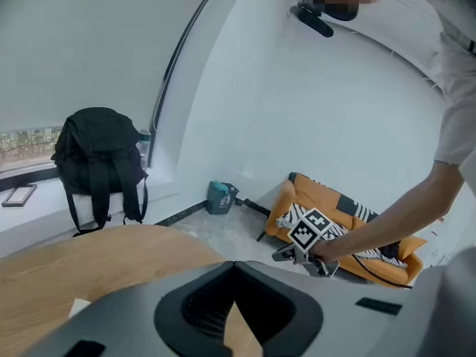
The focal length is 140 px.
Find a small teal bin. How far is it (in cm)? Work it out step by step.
Pixel: (219, 202)
Opposite edges: (208, 196), (233, 200)
Apparent size = √((233 − 208)² + (200 − 196)²) = 25 px
Real size ≈ 24.9 cm
Depth = focal length × real size / apparent size = 140 × 24.9 / 25 = 139.4 cm
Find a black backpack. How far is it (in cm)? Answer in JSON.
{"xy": [111, 135], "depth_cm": 42.4}
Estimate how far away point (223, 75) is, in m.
0.702
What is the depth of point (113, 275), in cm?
18.4
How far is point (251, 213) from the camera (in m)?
1.633
